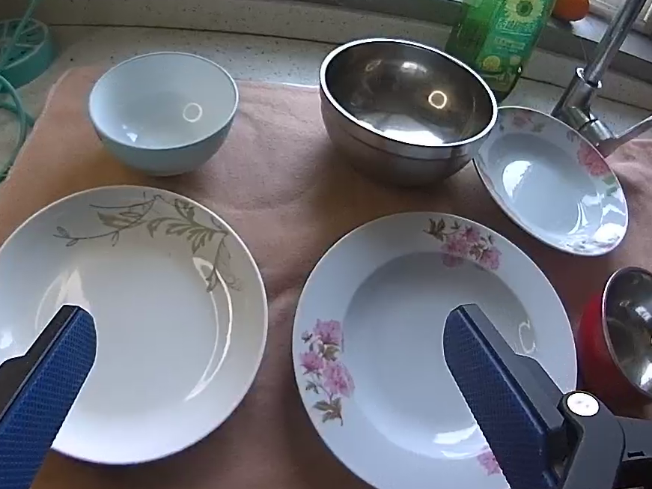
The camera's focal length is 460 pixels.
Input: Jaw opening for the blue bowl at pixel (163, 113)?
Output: 107 mm
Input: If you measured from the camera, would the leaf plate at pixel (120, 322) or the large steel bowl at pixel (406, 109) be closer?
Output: the leaf plate
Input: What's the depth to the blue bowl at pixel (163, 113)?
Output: 354 mm
